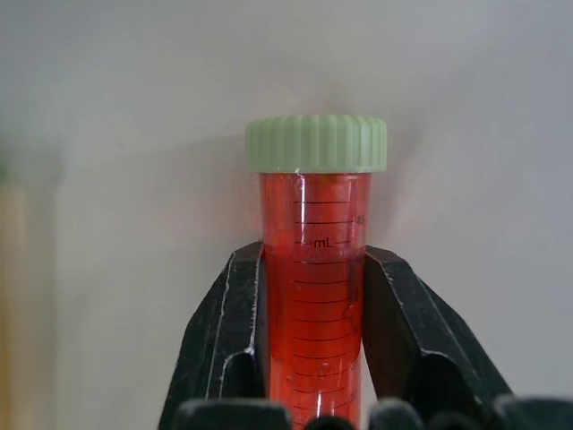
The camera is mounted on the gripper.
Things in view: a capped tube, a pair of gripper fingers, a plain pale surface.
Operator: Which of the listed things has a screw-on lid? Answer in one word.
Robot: Tube
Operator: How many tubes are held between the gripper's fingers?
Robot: There is one tube between the fingers.
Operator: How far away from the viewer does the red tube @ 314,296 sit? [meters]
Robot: 0.083 m
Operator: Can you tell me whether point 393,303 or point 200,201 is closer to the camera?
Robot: point 393,303
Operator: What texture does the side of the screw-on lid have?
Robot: It has vertical ridges running around it.
